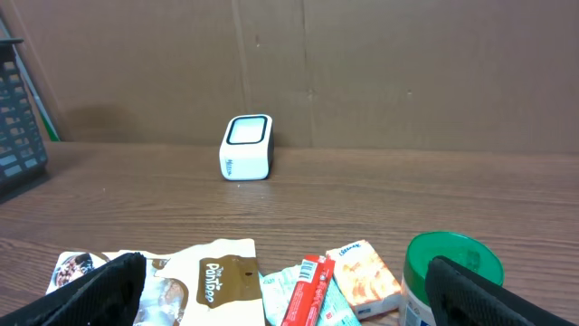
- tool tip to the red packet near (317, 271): 211 mm
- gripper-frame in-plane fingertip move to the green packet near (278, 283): 10 mm left, 163 mm down
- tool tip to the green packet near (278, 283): 218 mm
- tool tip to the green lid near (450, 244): 191 mm
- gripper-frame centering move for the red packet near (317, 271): 29 mm right, 148 mm down
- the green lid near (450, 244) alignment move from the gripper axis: 129 mm right, 85 mm down
